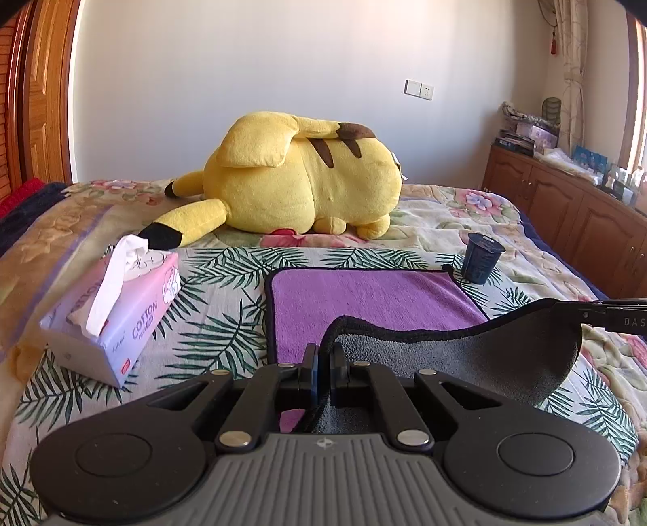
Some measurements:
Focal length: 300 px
Query: Say which is more distant from the camera: the leaf-print cloth seen at (210, 340) or the pink tissue box seen at (117, 308).
Result: The leaf-print cloth is deeper.
Query: Between the yellow plush toy seen at (299, 178) and the dark blue cup seen at (481, 259), what's closest to the camera?
Result: The dark blue cup, it seems.
Query: Depth-wise, the wooden cabinet seen at (566, 211) or the purple towel seen at (364, 300): which comes first?
Result: The purple towel is the nearer one.
Query: depth of the surface at (239, 264)
[mm]
Result: 401 millimeters or so.
Query: Q: distance between the dark blue cup seen at (481, 259) and the wooden cabinet seen at (566, 211) in mm?
Result: Approximately 1161 millimeters.
Query: Tell me if the surface at (508, 168) is nearer to the camera than 1000 millimeters. Answer yes or no.
Result: No
Query: Answer this for the image: the surface at (488, 448) closer to the camera than the surface at (418, 113)? Answer yes or no.
Result: Yes
